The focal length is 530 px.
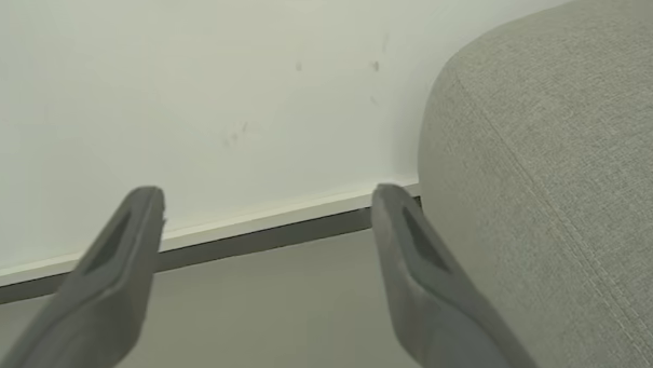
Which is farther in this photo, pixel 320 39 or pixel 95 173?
pixel 95 173

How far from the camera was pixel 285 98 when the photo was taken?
0.637m

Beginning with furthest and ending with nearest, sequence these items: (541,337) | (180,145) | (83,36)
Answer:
(180,145) > (83,36) > (541,337)

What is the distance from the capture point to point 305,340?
0.648 meters

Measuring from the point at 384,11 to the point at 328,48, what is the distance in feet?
0.240

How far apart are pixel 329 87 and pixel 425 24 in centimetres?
12.9

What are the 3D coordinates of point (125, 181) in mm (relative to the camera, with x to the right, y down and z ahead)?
(-272, -3, 693)

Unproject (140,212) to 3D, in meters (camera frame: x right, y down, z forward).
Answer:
(-0.034, 0.005, 0.094)

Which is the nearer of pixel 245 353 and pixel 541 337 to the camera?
pixel 541 337

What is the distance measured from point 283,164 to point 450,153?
304 millimetres

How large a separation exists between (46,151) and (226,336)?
13.28 inches

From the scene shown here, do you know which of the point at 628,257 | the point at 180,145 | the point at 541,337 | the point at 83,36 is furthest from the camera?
the point at 180,145

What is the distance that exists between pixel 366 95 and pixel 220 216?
0.880 ft

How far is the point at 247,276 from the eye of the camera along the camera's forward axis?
29.61 inches

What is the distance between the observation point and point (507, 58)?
1.361 feet

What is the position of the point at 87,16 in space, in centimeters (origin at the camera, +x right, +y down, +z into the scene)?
(-26.4, -18.6, 56.3)

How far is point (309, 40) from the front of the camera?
59.7cm

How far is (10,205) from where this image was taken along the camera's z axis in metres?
0.709

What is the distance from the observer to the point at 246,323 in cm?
68.8

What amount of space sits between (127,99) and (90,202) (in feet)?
0.586

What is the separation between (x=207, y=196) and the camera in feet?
2.352

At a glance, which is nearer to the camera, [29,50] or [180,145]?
[29,50]

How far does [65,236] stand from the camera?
0.747m
